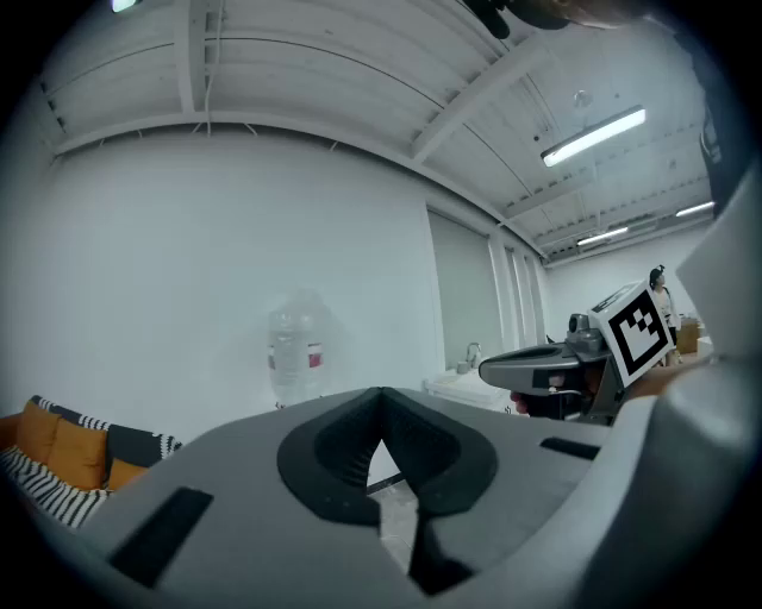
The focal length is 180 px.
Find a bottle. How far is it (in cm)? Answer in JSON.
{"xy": [294, 349], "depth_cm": 68.4}
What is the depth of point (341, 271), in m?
1.129
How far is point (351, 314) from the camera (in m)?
1.109
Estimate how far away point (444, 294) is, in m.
1.776
